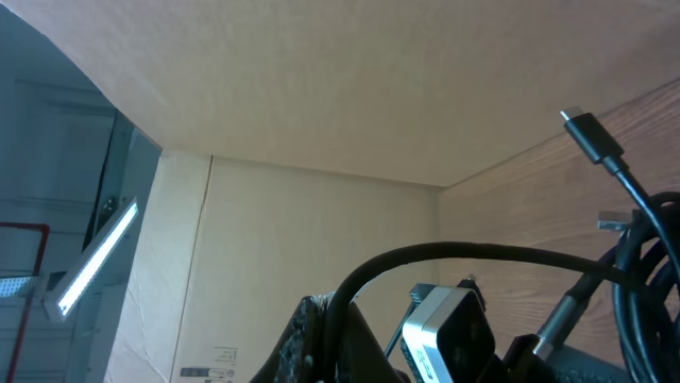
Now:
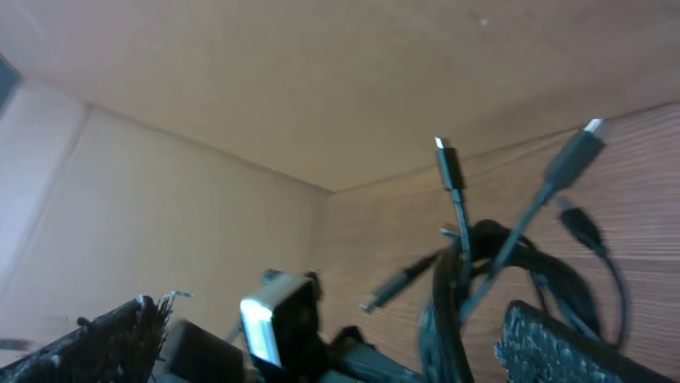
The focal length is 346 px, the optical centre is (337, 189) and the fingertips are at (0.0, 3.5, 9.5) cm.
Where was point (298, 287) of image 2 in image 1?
[459, 302]
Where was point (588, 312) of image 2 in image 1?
out of view
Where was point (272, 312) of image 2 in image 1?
[436, 334]
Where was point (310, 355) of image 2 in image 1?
[488, 375]
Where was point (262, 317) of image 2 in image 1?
[427, 342]
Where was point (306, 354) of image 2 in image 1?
[483, 376]
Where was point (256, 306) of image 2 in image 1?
[417, 331]
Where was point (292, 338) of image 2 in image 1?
[466, 363]
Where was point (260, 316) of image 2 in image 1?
[424, 341]
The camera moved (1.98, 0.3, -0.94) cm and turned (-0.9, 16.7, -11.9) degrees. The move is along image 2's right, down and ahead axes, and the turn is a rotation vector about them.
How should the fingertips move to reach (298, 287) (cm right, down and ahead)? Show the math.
Same point in image 1: (459, 302)
Lens distortion: small
Without the rotation = (459, 302) rotated by (0.9, -16.7, 11.9) degrees = (330, 302)
Parallax in x = 330 - 298 = 32 px
Pixels from centre = 330 - 337 = -7 px
Depth = (focal length · move right - pixels from centre · move ahead) / parallax = (346 · 1.98 - (-7) · (-0.94)) / 32 = (685.08 - 6.58) / 32 = 678.5 / 32 = 21.2 cm
Right of the camera = (x - centre x) · depth / focal length = (298 - 337) · 21.2 / 346 = -2.4 cm
Down from the camera = (y - centre y) · depth / focal length = (287 - 189) · 21.2 / 346 = 6.0 cm
From the fingertips = (right, down, depth) - fingertips = (-2.4, 6.0, 21.2) - (0.0, 3.5, 9.5) = (-2.4, 2.5, 11.7) cm
If I closed now, would that point be between the fingertips? no
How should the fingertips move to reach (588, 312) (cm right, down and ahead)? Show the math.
Same point in image 1: out of view, so can't triangulate
Depth by eye ≈ 18.8 cm
Right of the camera ≈ 13.8 cm
Down from the camera ≈ 6.8 cm
From the fingertips = (right, down, depth) - fingertips = (13.8, 6.8, 18.8) - (0.0, 3.5, 9.5) = (13.8, 3.3, 9.3) cm
If I closed now, would that point be between the fingertips? no
